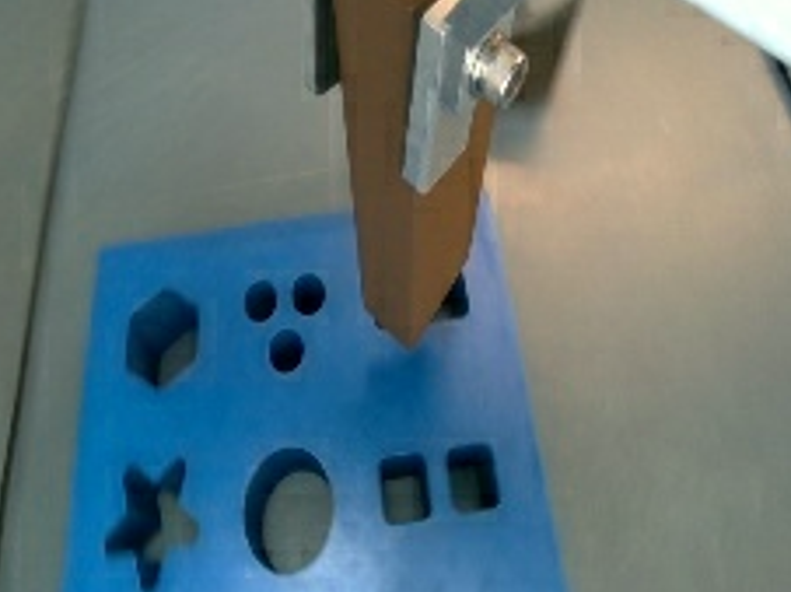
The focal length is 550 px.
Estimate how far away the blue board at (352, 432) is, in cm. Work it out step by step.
Actual size ≈ 22.8 cm
Edges: (82, 432), (533, 432)
Apparent size = 533 - 82 = 451 px
Distance = focal length · actual size / apparent size = 550 · 22.8 / 451 = 27.8 cm
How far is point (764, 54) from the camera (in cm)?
40.6
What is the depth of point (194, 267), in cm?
31.1
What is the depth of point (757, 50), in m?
0.408
